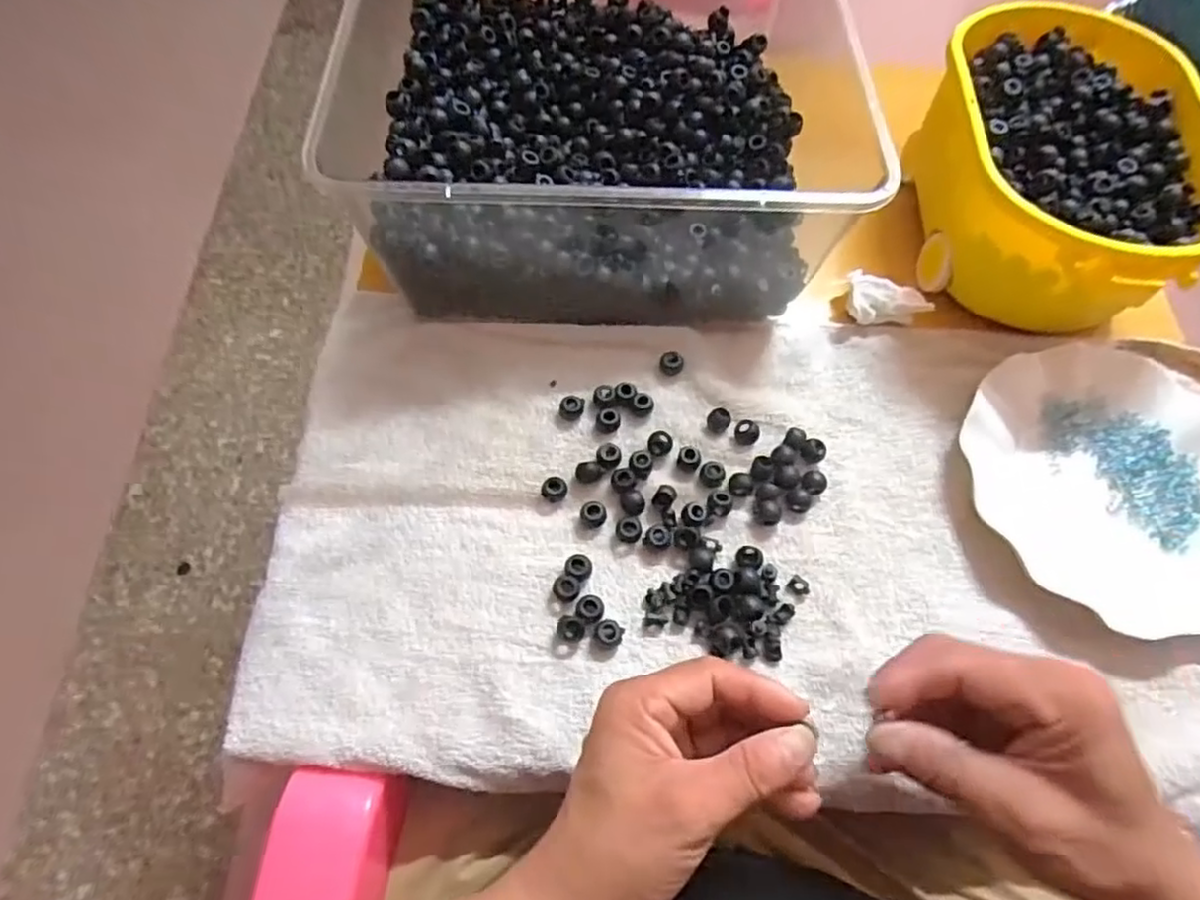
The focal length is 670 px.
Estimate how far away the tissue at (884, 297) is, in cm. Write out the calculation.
Opposite edges: (847, 279), (934, 308)
Real span: about 6.4 cm
Span in pixels = sqrt((934 - 847)^2 + (308 - 279)^2) = 92 px
Distance = focal length * real span / span in pixels = 670 * 6.4 / 92 = 46.6 cm
